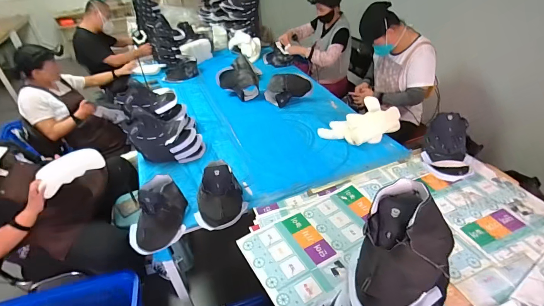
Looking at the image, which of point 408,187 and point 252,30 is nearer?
point 408,187

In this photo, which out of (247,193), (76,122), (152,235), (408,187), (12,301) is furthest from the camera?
(76,122)

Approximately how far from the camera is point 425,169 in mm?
1343

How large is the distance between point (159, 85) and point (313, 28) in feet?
4.442

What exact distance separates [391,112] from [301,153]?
0.510 meters

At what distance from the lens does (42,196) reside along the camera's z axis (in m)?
1.295

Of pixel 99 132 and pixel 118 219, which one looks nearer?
pixel 118 219

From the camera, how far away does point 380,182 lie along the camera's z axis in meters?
1.281

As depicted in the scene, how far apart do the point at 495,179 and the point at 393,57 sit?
36.24 inches

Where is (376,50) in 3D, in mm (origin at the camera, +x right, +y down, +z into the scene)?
(645, -635, 1882)

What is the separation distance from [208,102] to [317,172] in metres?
0.975

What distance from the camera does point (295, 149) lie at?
4.984ft

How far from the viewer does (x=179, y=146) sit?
57.74 inches

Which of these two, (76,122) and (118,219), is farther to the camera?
(76,122)

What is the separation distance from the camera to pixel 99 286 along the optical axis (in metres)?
1.529

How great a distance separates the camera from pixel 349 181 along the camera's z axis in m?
1.301

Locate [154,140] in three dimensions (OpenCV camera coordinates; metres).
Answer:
(-0.549, -0.057, 1.424)

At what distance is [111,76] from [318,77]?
5.496 ft

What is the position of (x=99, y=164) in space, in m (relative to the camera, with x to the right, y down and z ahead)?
(-0.830, 0.057, 1.470)

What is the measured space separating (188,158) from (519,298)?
1.338m

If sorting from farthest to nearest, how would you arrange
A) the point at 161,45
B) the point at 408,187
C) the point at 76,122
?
the point at 161,45 → the point at 76,122 → the point at 408,187

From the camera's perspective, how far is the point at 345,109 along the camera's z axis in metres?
1.851

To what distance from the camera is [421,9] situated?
1.940 metres
